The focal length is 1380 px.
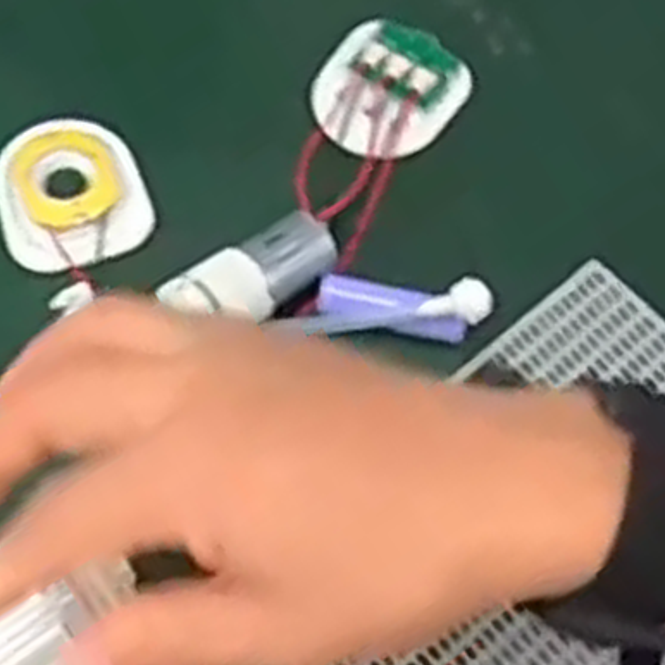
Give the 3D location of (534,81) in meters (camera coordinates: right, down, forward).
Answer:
(0.078, -0.097, 0.529)

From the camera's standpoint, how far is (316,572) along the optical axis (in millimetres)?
293

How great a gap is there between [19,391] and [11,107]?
19.8 cm

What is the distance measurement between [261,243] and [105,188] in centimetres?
6.5

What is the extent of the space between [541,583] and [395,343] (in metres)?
0.177

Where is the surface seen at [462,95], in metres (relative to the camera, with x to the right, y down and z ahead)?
(0.049, -0.089, 0.512)

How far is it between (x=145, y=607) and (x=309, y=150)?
0.227 metres

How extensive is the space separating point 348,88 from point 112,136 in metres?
0.088

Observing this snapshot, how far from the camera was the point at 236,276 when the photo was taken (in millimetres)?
441

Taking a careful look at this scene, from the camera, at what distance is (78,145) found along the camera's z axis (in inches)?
19.12

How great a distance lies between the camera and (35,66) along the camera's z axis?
20.28 inches

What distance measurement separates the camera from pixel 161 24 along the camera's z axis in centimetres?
52.9

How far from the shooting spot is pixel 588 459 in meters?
0.308

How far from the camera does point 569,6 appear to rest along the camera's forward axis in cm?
52.6

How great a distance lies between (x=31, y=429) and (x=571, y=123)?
10.79 inches

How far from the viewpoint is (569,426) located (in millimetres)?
314

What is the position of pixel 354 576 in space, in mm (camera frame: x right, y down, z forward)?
(4, 51, 291)

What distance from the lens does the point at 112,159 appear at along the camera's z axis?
19.01 inches
